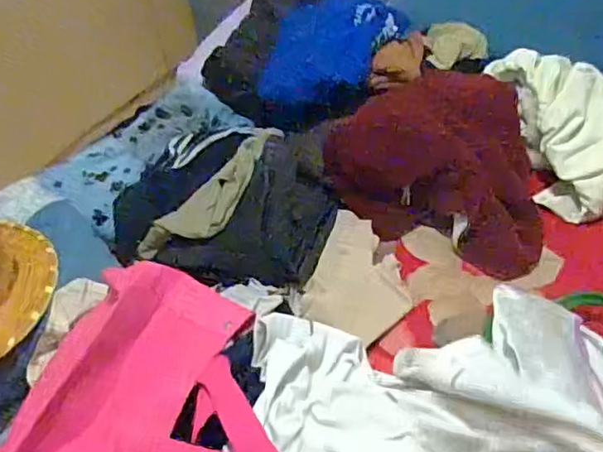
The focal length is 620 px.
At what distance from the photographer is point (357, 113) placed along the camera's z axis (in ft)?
4.169

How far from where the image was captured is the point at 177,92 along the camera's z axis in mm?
1337

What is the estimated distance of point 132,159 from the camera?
1217 millimetres

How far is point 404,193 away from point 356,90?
10.68 inches

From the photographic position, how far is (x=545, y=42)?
70.54 inches

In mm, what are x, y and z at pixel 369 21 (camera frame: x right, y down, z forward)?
(145, -431, 1314)

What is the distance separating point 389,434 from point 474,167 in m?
0.664

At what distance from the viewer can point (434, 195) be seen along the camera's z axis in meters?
1.141

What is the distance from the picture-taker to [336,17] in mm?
1363

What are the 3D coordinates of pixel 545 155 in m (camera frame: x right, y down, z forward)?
(0.462, -0.134, 1.163)

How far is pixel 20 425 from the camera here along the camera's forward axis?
2.265ft

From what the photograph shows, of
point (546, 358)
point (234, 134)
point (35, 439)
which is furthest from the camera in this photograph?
point (234, 134)

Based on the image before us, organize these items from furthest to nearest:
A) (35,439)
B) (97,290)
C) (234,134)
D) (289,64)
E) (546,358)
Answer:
1. (289,64)
2. (234,134)
3. (97,290)
4. (546,358)
5. (35,439)

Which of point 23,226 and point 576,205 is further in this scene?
point 576,205

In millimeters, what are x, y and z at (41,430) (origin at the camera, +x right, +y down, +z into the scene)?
(-281, 222, 688)

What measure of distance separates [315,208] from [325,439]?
534mm

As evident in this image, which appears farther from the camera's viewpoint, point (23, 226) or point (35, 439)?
point (23, 226)

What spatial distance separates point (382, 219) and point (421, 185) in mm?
102

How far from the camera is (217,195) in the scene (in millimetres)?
1065

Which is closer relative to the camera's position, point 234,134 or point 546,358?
point 546,358

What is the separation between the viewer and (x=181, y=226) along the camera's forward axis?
1046 millimetres

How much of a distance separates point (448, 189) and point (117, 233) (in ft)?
1.952

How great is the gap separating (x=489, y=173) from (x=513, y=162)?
0.171 feet
